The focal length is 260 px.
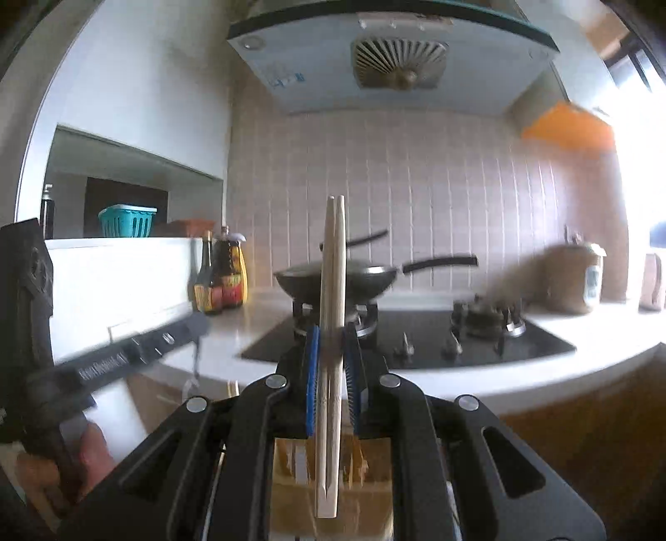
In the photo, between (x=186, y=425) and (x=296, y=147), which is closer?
(x=186, y=425)

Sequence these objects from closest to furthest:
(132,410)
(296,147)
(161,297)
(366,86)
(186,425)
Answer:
(186,425) → (132,410) → (161,297) → (366,86) → (296,147)

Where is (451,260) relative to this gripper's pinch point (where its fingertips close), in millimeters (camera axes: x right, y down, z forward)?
(252, -59, 374)

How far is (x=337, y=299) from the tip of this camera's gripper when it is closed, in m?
0.022

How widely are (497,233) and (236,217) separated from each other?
3.387 ft

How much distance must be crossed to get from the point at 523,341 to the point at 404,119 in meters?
0.851

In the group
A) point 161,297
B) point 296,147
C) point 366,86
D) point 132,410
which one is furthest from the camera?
point 296,147

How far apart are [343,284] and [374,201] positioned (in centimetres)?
80.8

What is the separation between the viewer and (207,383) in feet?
1.245

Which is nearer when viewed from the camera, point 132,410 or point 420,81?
point 132,410

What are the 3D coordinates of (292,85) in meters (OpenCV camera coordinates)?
(-0.134, -0.634, 0.701)

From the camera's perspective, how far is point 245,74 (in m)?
0.905

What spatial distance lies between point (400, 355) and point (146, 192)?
1.143 metres

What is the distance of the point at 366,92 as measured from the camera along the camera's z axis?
0.791 meters

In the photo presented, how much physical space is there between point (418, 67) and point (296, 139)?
542mm

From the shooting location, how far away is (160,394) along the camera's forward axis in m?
0.423

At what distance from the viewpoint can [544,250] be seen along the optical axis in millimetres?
729

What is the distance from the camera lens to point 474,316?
58.3 centimetres

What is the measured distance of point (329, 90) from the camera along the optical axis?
2.499 ft

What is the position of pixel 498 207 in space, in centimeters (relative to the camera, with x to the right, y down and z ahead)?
(63.3, -24.4, 80.8)

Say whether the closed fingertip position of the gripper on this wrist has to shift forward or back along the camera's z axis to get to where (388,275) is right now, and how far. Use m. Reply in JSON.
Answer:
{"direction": "forward", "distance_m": 0.431}

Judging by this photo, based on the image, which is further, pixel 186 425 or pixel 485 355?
pixel 485 355

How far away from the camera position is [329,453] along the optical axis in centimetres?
11.3

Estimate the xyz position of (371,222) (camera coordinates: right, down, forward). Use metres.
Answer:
(0.142, -0.175, 0.898)

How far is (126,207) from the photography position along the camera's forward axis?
1.892ft

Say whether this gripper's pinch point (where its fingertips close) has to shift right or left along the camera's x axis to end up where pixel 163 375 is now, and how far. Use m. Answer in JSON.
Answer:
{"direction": "left", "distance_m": 0.340}

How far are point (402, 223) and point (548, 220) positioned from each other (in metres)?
0.657
